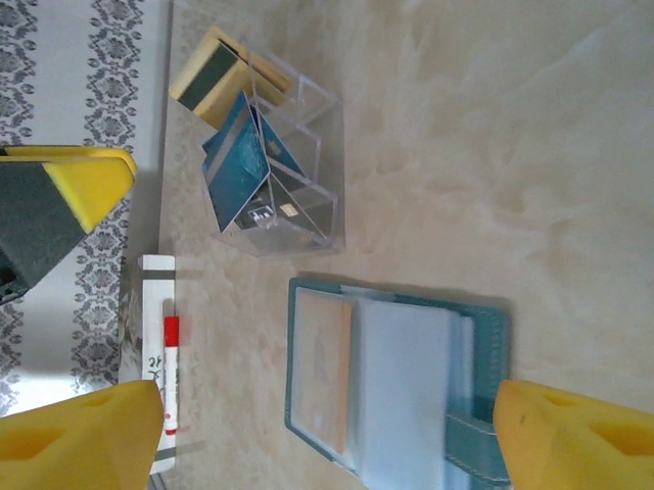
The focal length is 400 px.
the surface at (262, 209) distance from the surface at (76, 398) (millimetres)	187
camera-to-surface at (128, 91) distance (millimetres)	628
range to the surface at (370, 295) (millimetres)	212
the surface at (449, 264) camera range (millimetres)	179
the surface at (128, 91) / the surface at (309, 77) distance (millimetres)	479
